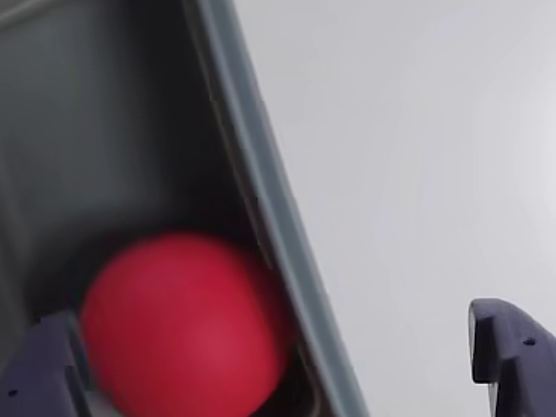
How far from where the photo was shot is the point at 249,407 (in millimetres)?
224

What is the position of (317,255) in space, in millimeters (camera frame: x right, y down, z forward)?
(12, 15, 264)

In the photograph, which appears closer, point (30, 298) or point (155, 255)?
point (155, 255)

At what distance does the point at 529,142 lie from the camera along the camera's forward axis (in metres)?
0.251

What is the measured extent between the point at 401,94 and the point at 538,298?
7.8 cm

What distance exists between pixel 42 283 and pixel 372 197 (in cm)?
11.8

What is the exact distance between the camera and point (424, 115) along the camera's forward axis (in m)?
0.256

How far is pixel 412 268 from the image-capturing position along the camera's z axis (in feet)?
0.848

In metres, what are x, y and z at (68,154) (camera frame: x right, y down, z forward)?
(-0.072, -0.017, 0.268)

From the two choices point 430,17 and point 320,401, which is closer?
point 320,401

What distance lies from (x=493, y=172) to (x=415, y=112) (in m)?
0.031

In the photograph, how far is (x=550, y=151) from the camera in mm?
250

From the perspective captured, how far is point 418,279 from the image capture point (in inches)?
10.17

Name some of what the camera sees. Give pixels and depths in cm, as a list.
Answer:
- ball (180,331): 21.3 cm

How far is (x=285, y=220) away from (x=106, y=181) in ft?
0.298

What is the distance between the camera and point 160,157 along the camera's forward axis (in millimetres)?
265

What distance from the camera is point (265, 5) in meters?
0.263

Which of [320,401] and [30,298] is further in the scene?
[30,298]
